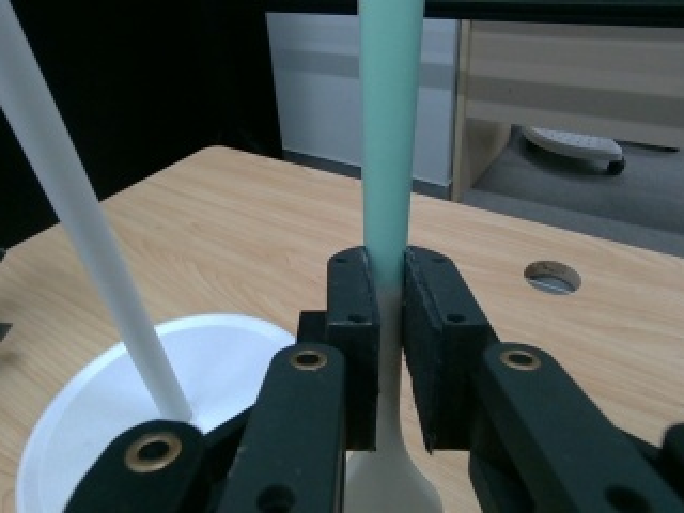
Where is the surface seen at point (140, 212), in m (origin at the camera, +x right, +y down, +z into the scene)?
(-0.258, -0.056, 0.594)

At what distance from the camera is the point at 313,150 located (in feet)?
6.26

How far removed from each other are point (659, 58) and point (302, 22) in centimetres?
110.3

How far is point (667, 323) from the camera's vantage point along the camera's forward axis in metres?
0.37

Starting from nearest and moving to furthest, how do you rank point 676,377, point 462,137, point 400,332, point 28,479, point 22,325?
point 400,332 → point 28,479 → point 676,377 → point 22,325 → point 462,137

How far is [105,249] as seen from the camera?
9.13 inches

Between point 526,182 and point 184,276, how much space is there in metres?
1.61

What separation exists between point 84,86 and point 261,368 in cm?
142.7

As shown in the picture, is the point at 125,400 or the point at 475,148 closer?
the point at 125,400

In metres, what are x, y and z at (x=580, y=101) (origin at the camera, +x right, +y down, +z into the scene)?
(0.669, -0.435, 1.291)

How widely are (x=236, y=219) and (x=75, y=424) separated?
0.29 m

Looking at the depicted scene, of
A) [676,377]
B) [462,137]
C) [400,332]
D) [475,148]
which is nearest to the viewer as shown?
[400,332]

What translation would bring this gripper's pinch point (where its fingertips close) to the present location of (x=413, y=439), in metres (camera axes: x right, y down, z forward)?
(0.038, 0.116, 0.197)

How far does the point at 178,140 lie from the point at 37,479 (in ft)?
5.34

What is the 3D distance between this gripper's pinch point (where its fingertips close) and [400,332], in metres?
0.01

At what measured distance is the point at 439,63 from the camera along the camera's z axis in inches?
56.57

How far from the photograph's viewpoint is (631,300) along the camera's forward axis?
0.40 meters

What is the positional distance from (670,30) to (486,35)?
17.76 inches

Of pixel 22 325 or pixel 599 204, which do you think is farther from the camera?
pixel 599 204

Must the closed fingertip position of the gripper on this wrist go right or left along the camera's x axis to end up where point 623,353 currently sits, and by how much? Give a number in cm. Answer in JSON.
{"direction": "right", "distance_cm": 20.5}

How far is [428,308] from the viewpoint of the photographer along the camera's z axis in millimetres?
81

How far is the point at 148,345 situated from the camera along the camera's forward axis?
10.77 inches

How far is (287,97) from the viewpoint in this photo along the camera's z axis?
183.3cm

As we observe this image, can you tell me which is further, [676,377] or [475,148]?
[475,148]

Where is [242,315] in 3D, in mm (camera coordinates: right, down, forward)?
(-86, 51, 405)

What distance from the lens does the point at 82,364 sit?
15.34 inches

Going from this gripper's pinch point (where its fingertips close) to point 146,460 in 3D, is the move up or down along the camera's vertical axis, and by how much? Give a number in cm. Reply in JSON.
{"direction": "down", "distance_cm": 1.8}
